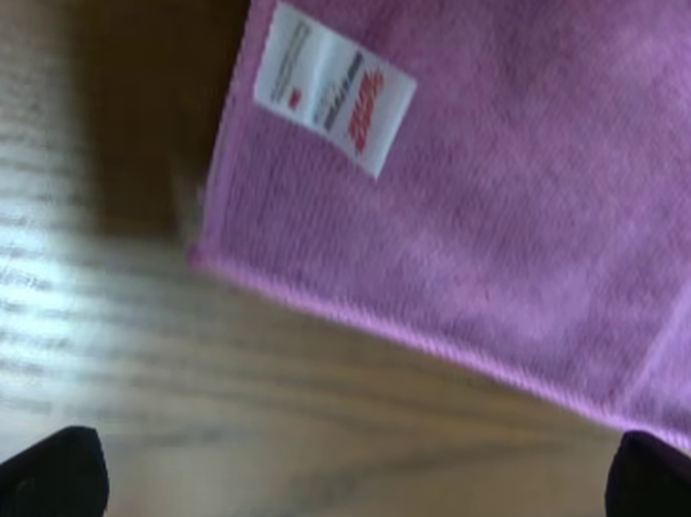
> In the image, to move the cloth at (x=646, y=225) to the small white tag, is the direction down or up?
Up.
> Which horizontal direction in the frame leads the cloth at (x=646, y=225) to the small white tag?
Left.
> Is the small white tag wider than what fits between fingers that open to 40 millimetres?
No.
